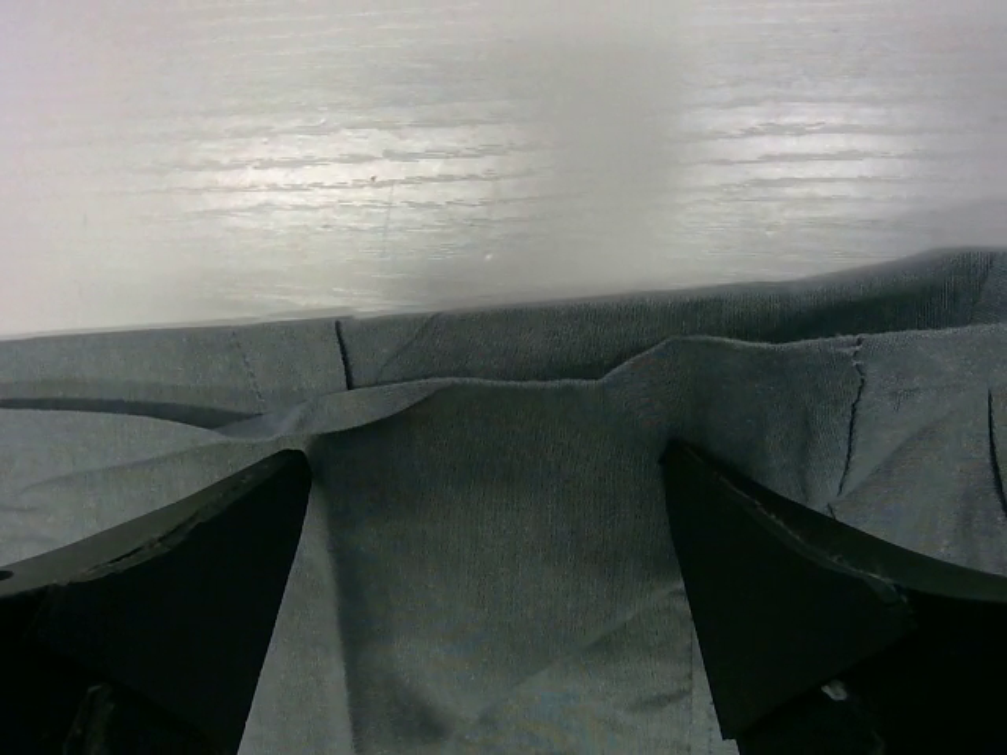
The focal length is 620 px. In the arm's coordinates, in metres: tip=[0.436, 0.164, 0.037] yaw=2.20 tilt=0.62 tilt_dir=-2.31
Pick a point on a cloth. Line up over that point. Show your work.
Cloth: at (483, 601)
Spot straight below the gripper: (484, 462)
Offset right in the image ~ 0.000 m
Offset up in the image ~ -0.036 m
Image right, in the arm's axes = (cos(yaw), sin(yaw)) = (cos(2.20), sin(2.20)) = (-0.589, 0.808)
Image up, in the arm's axes = (-sin(yaw), cos(yaw)) = (-0.808, -0.589)
Move = offset right * image right + offset up * image up = 0.000 * (-0.589, 0.808) + (-0.036) * (-0.808, -0.589) = (0.029, 0.021) m
Goal = tip + move = (0.436, 0.164) + (0.029, 0.021) = (0.465, 0.185) m
Length of the move = sqrt(0.029**2 + 0.021**2) = 0.036 m
Lined up before the move (within 0.02 m)? 0.036 >= 0.02, so no
